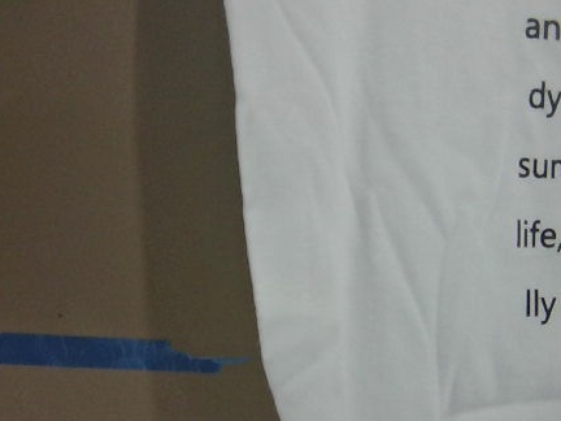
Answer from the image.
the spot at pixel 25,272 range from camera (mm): 186
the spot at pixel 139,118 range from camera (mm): 188
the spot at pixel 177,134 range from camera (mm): 189
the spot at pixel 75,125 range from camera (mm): 187
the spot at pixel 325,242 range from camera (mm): 186
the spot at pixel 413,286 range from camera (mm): 191
